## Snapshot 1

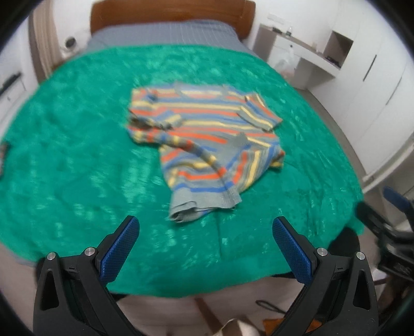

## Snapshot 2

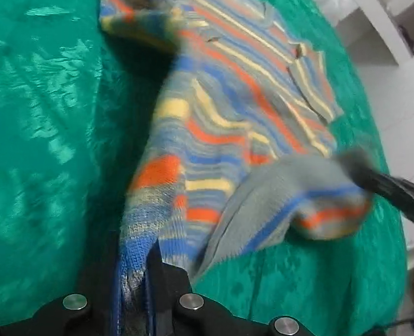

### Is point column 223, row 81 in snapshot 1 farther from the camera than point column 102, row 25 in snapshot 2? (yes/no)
yes

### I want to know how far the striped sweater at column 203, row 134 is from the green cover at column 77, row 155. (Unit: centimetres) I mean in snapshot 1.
29.8 cm

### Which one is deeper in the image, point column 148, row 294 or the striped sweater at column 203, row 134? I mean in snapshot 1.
the striped sweater at column 203, row 134

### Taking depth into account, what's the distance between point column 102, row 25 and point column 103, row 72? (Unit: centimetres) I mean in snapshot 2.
5.0 cm

